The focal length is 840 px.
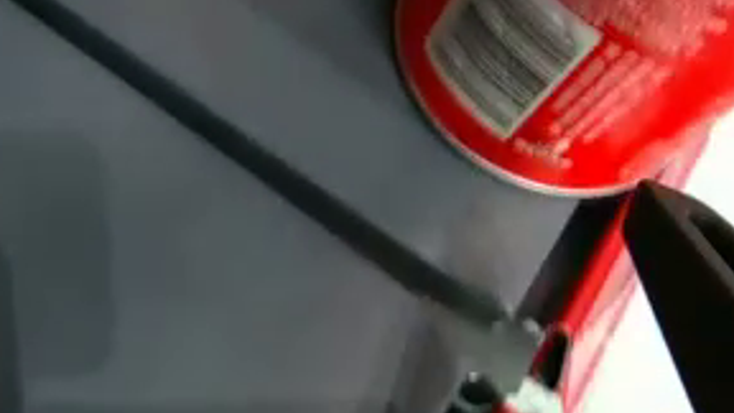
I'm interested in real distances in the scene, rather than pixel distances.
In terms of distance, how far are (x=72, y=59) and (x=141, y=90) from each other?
1.5 cm

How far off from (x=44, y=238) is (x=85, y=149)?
20mm

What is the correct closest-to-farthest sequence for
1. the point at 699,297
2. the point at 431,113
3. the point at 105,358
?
the point at 699,297 → the point at 105,358 → the point at 431,113

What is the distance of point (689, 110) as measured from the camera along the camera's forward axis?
145 millimetres

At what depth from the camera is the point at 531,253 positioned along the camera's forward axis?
0.171 meters

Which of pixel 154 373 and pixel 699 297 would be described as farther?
pixel 154 373

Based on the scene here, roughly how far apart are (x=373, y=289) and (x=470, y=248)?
0.021 meters

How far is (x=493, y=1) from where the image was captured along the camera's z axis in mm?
143

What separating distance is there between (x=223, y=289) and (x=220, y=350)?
1.2cm

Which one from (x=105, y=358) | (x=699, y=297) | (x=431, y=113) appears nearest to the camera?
(x=699, y=297)

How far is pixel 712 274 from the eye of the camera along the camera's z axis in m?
0.111

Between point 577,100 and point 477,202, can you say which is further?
point 477,202

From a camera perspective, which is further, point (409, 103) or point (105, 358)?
point (409, 103)

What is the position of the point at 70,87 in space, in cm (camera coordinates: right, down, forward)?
(-5.9, -2.3, 16.2)

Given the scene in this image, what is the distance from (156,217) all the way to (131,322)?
0.069ft

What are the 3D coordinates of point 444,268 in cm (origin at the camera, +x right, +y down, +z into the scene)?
(1.4, 1.2, 16.5)

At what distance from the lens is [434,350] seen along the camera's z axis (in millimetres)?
158

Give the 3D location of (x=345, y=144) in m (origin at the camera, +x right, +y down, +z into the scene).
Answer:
(-0.005, -0.012, 0.171)

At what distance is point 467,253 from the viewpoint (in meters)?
0.168

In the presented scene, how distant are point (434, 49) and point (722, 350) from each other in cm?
7.8

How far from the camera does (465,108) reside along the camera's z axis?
0.162 meters

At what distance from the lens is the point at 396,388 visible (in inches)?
6.03

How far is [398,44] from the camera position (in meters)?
0.179
